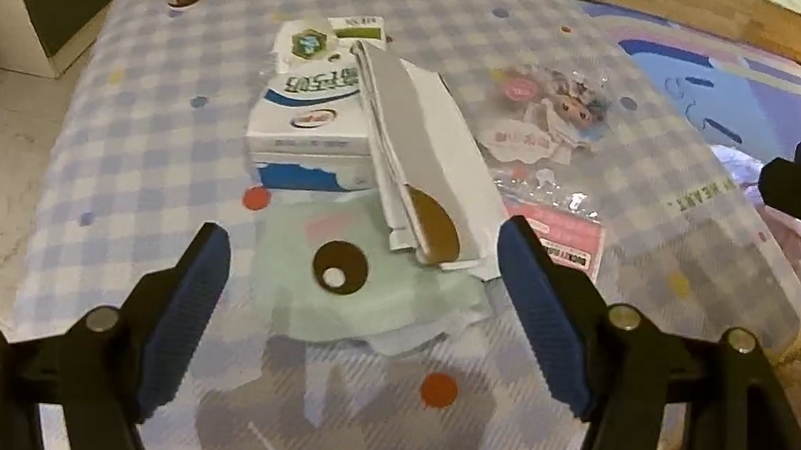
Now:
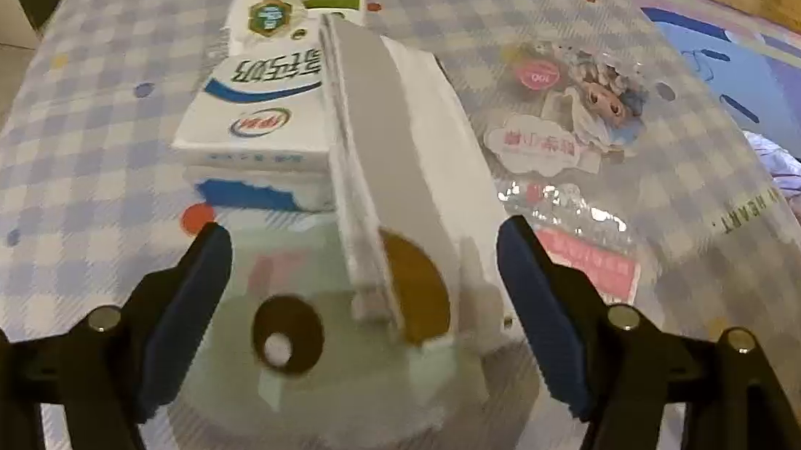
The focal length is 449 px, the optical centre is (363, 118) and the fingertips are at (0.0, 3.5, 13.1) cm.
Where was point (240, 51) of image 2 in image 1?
[286, 71]
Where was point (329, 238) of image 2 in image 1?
[367, 203]
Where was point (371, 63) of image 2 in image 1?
[395, 78]
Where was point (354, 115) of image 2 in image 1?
[386, 113]
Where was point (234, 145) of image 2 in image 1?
[295, 133]
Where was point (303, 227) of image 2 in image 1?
[343, 200]
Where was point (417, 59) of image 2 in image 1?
[427, 76]
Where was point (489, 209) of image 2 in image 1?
[484, 184]
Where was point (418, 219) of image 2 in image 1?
[434, 183]
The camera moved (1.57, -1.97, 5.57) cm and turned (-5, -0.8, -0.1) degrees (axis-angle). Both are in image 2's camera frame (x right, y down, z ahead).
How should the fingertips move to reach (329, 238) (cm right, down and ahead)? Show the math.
Same point in image 1: (367, 203)
Lens distortion: small
With the camera's turn undone = (367, 203) rotated by (5, 0.8, 0.1) degrees = (373, 163)
Disparity in y = 163 − 238 = -75 px
Pixels from centre = 163 − 118 = 45 px
Depth = (focal length × move down − pixels from centre × move ahead) / disparity = (449 × (-1.97) − 45 × 5.57) / (-75) = (-884.53 − 250.65) / (-75) = -1135.18 / (-75) = 15.1 cm
Right of the camera = (x − centre x) × depth / focal length = (329 − 363) × 15.1 / 449 = -1.1 cm
Down from the camera = (y − centre y) × depth / focal length = (238 − 118) × 15.1 / 449 = 4.0 cm
Offset = (right, down, depth) − fingertips = (-1.1, 4.0, 15.1) − (0.0, 3.5, 13.1) = (-1.1, 0.5, 2.0) cm
Would the fingertips close on that exact spot? no
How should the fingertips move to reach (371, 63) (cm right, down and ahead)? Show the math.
Same point in image 1: (395, 78)
Lens distortion: small
With the camera's turn undone = (395, 78) rotated by (5, 0.8, 0.1) degrees = (402, 38)
Disparity in x = 402 − 371 = 31 px
Pixels from centre = 402 − 363 = 39 px
Depth = (focal length × move right − pixels from centre × move ahead) / disparity = (449 × 1.57 − 39 × 5.57) / 31 = (704.93 − 217.23) / 31 = 487.7 / 31 = 15.7 cm
Right of the camera = (x − centre x) × depth / focal length = (371 − 363) × 15.7 / 449 = 0.3 cm
Down from the camera = (y − centre y) × depth / focal length = (63 − 118) × 15.7 / 449 = -1.9 cm
Offset = (right, down, depth) − fingertips = (0.3, -1.9, 15.7) − (0.0, 3.5, 13.1) = (0.3, -5.4, 2.6) cm
Would the fingertips close on that exact spot? no
